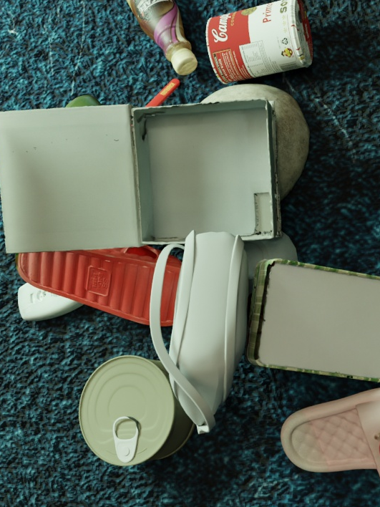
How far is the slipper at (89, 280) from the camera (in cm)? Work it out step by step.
Opposite edges: (16, 267), (176, 289)
Actual size across the view ≈ 20.5 cm
Apparent size = √((176 − 16)² + (289 − 267)²) = 162 px
Focal length ≈ 660 px
Distance from the camera = focal length × actual size ÷ apparent size = 660 × 20.5 ÷ 162 = 83.5 cm
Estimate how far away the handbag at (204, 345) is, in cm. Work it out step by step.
Opposite edges: (208, 232), (200, 433)
Actual size across the view ≈ 22.1 cm
Apparent size = √((208 − 200)² + (433 − 232)²) = 201 px
Distance from the camera = focal length × actual size ÷ apparent size = 660 × 22.1 ÷ 201 = 72.6 cm
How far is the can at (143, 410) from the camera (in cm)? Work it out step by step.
Opposite edges: (80, 424), (195, 425)
Actual size across the view ≈ 14.1 cm
Apparent size = √((195 − 80)² + (425 − 424)²) = 115 px
Distance from the camera = focal length × actual size ÷ apparent size = 660 × 14.1 ÷ 115 = 80.9 cm
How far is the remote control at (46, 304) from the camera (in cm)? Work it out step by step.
Opposite edges: (19, 287), (76, 308)
Actual size across the view ≈ 8.4 cm
Apparent size = √((76 − 19)² + (308 − 287)²) = 61 px
Distance from the camera = focal length × actual size ÷ apparent size = 660 × 8.4 ÷ 61 = 90.9 cm
